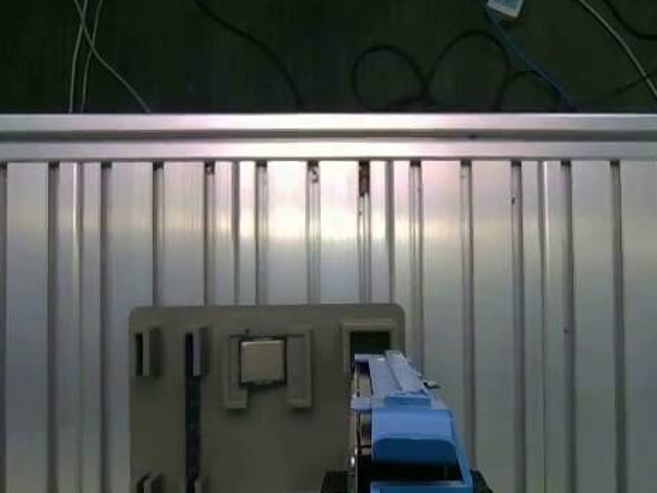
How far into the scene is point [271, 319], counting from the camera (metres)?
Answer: Somewhere near 0.426 metres.
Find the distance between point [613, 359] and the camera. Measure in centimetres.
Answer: Around 42.3 centimetres.
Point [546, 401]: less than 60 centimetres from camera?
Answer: yep
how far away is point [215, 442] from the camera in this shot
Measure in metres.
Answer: 0.419 metres.
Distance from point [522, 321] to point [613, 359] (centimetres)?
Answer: Just about 7.9 centimetres.
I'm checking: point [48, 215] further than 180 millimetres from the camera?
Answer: yep
